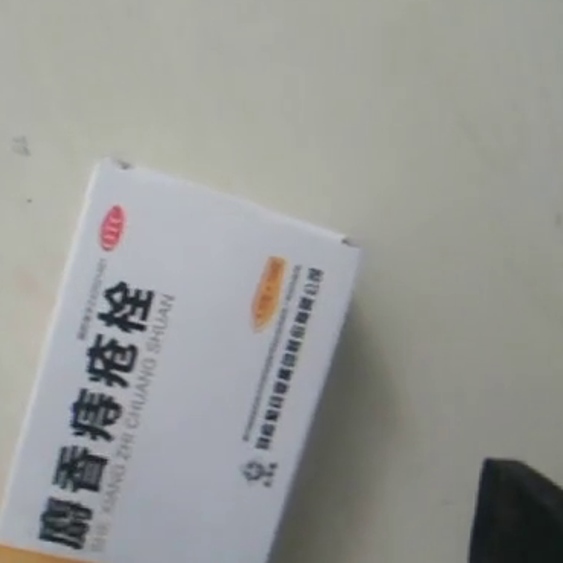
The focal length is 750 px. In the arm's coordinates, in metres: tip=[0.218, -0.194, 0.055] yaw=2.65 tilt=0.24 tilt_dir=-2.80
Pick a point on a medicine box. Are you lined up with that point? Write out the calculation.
Medicine box: pixel (182, 466)
Where the gripper would land: (209, 430)
Gap right in the image ≈ -0.006 m
Gap up in the image ≈ -0.008 m
Image right, in the arm's axes = (cos(yaw), sin(yaw)) = (cos(2.65), sin(2.65)) = (-0.882, 0.472)
Image up, in the arm's axes = (-sin(yaw), cos(yaw)) = (-0.472, -0.882)
Move = gap right × image right + gap up × image up = -0.006 × (-0.882, 0.472) + (-0.008) × (-0.472, -0.882) = (0.009, 0.004) m
Target = tip + move = (0.218, -0.194) + (0.009, 0.004) = (0.227, -0.190) m
Distance to move = √(0.009² + 0.004²) = 0.010 m
Lined up (within 0.02 m)? 0.010 < 0.02, so yes
